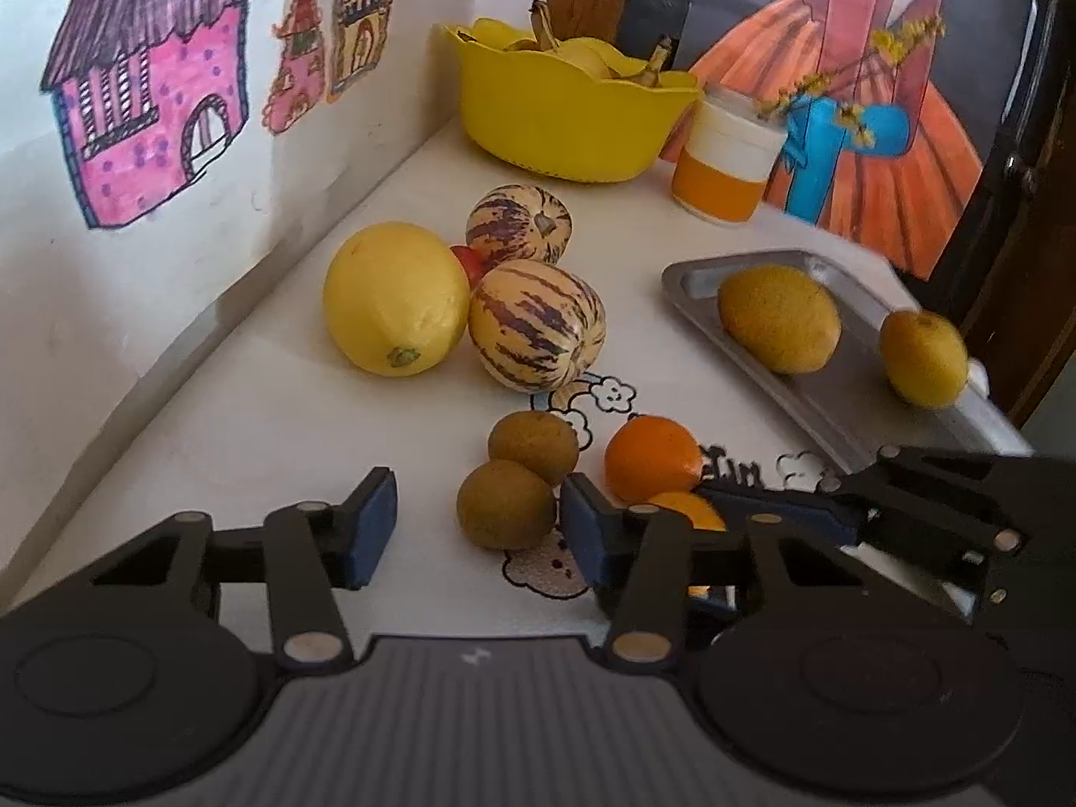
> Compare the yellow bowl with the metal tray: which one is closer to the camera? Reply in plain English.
In the comparison between the yellow bowl and the metal tray, the closer to the camera is the metal tray.
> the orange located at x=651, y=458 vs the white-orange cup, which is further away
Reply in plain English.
In this photo, of the orange located at x=651, y=458 and the white-orange cup, the more distant one is the white-orange cup.
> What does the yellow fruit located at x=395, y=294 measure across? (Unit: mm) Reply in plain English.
The yellow fruit located at x=395, y=294 measures 51 mm across.
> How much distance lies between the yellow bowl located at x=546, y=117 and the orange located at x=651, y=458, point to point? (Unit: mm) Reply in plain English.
The actual distance between the yellow bowl located at x=546, y=117 and the orange located at x=651, y=458 is close to 268 mm.
